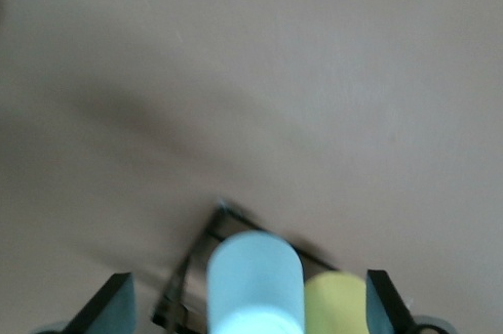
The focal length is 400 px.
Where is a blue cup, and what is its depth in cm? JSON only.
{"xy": [255, 298], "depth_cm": 24.5}
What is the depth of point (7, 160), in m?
0.349
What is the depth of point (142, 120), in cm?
36.0
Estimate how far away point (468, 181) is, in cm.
41.3
